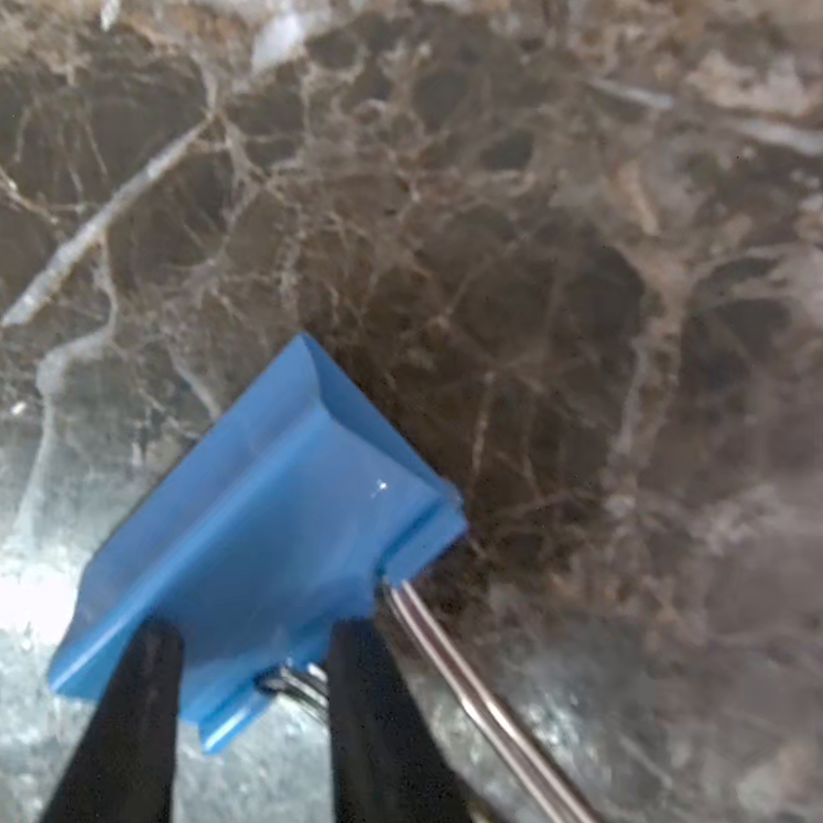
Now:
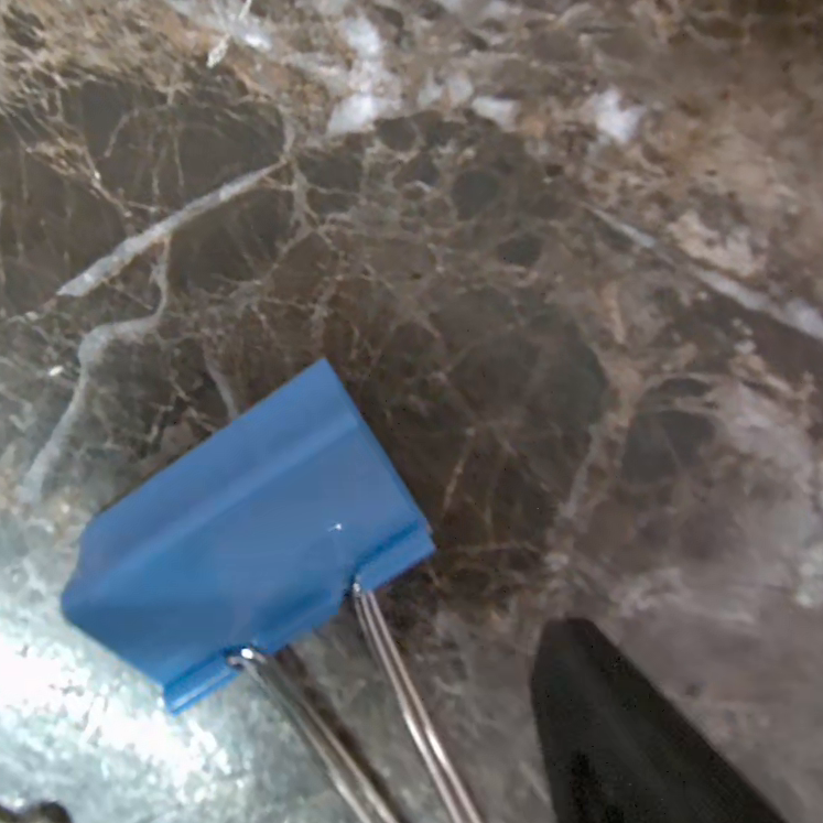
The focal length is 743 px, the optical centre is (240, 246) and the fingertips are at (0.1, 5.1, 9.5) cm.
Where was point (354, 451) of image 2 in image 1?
[348, 433]
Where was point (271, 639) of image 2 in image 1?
[305, 653]
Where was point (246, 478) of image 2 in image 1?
[238, 486]
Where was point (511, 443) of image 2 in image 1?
[540, 380]
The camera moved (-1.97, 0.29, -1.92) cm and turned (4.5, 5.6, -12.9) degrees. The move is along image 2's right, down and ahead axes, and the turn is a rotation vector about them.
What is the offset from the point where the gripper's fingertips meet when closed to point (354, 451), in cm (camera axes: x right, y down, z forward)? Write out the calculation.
Same point in image 1: (348, 433)
Lens distortion: small
Without the rotation = (348, 433) rotated by (-4.5, -5.6, 12.9) degrees = (225, 506)
Disparity in x = 225 − 354 = -129 px
Pixels from centre = 225 − 240 = -15 px
Depth = (focal length × move right − pixels from centre × move ahead) / disparity = (743 × (-1.97) − (-15) × (-1.92)) / (-129) = (-1463.71 − 28.8) / (-129) = -1492.51 / (-129) = 11.6 cm
Right of the camera ≈ 1.8 cm
Down from the camera ≈ 3.0 cm
Offset = (right, down, depth) − fingertips = (1.8, 3.0, 11.6) − (0.1, 5.1, 9.5) = (1.7, -2.1, 2.1) cm
Is that point where the fingertips would close? no
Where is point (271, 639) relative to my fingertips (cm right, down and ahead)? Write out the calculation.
Same point in image 1: (305, 653)
Lens distortion: small
Without the rotation = (305, 653) rotated by (-4.5, -5.6, 12.9) degrees = (130, 729)
Disparity in x = 130 − 271 = -141 px
Pixels from centre = 130 − 240 = -110 px
Depth = (focal length × move right − pixels from centre × move ahead) / disparity = (743 × (-1.97) − (-110) × (-1.92)) / (-141) = (-1463.71 − 211.2) / (-141) = -1674.91 / (-141) = 11.9 cm
Right of the camera ≈ 0.5 cm
Down from the camera ≈ 5.8 cm
Offset = (right, down, depth) − fingertips = (0.5, 5.8, 11.9) − (0.1, 5.1, 9.5) = (0.4, 0.7, 2.4) cm
Is that point where the fingertips would close? no
